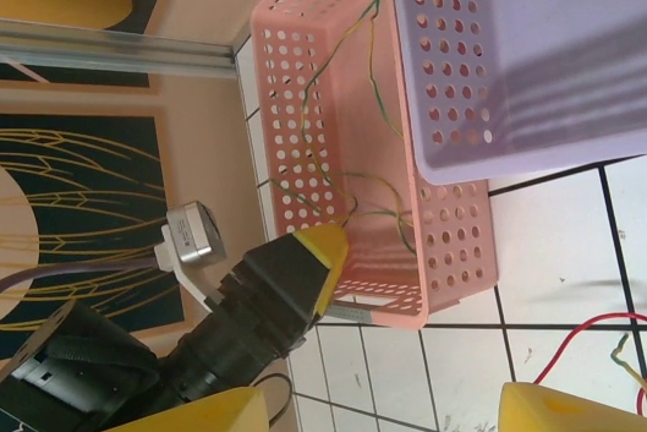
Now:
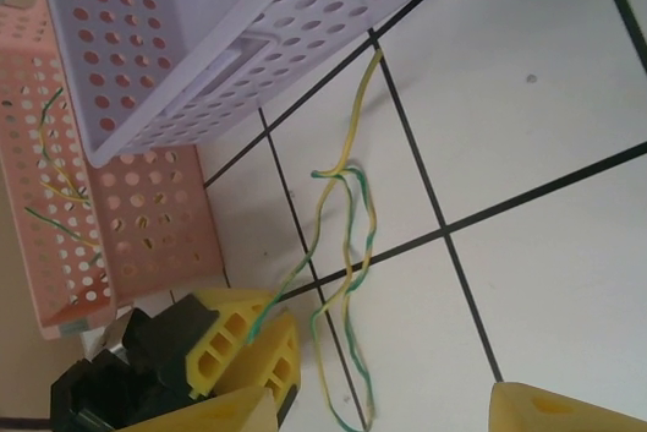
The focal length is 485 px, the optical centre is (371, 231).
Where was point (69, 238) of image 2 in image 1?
[311, 212]
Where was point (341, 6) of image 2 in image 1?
out of view
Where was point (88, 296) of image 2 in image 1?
hidden
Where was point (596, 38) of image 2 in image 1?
out of view
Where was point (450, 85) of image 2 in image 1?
out of view
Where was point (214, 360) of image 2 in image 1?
hidden
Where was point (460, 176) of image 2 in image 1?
out of view
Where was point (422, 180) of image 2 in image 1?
out of view
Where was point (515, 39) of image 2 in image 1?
out of view
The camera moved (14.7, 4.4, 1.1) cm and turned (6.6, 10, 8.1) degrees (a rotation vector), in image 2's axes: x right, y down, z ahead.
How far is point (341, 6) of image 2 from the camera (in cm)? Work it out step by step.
In image 1: out of view, so can't triangulate
Depth ≈ 19.9 cm
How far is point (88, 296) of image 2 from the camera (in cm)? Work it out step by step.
In image 1: hidden, so can't triangulate
Depth ≈ 45.8 cm
